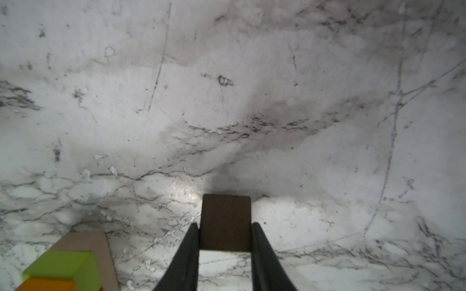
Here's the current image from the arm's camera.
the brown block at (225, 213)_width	0.03 meters
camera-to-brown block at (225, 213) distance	0.09 meters
